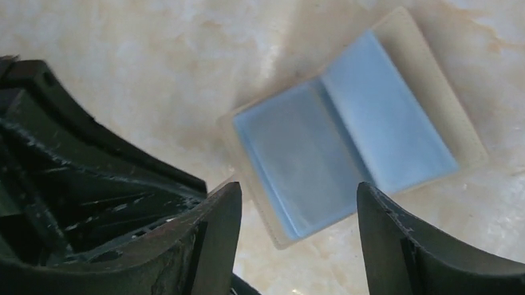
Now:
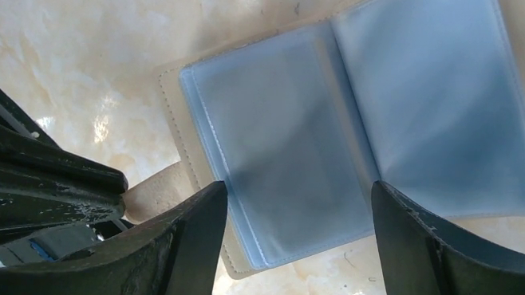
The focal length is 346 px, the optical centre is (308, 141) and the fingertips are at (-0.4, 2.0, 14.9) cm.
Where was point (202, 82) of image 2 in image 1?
[246, 121]
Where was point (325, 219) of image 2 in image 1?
[333, 197]
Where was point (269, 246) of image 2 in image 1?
[299, 223]
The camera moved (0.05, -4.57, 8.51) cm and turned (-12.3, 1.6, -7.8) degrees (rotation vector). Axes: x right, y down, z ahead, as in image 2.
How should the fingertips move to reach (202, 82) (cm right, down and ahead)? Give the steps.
Match in image 1: (246, 121)
Lens distortion: small
Corrected for the turn = (246, 121) rotated by (12.3, -1.6, 7.8) degrees = (242, 35)
Parallax in y = 35 - 82 = -47 px
Pixels from centre = 35 - 141 = -106 px
Depth = (focal length * move down - pixels from centre * move ahead) / parallax = (346 * (-4.57) - (-106) * 8.51) / (-47) = (-1581.22 - (-902.06)) / (-47) = -679.16 / (-47) = 14.5 cm
Right of the camera = (x - centre x) * depth / focal length = (202 - 308) * 14.5 / 346 = -4.4 cm
Down from the camera = (y - centre y) * depth / focal length = (82 - 141) * 14.5 / 346 = -2.5 cm
Offset = (right, down, depth) - fingertips = (-4.4, -2.5, 14.5) - (-0.4, 2.0, 14.9) = (-4.0, -4.5, -0.4) cm
If I closed now, would that point be between the fingertips? no
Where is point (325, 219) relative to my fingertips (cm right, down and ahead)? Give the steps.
Match in image 1: (333, 197)
Lens distortion: small
Corrected for the turn = (333, 197) rotated by (12.3, -1.6, 7.8) degrees = (320, 125)
Parallax in y = 125 - 219 = -94 px
Pixels from centre = 125 - 141 = -16 px
Depth = (focal length * move down - pixels from centre * move ahead) / parallax = (346 * (-4.57) - (-16) * 8.51) / (-94) = (-1581.22 - (-136.16)) / (-94) = -1445.06 / (-94) = 15.4 cm
Right of the camera = (x - centre x) * depth / focal length = (325 - 308) * 15.4 / 346 = 0.8 cm
Down from the camera = (y - centre y) * depth / focal length = (219 - 141) * 15.4 / 346 = 3.5 cm
Offset = (right, down, depth) - fingertips = (0.8, 3.5, 15.4) - (-0.4, 2.0, 14.9) = (1.2, 1.5, 0.5) cm
If I closed now, would that point be between the fingertips? maybe
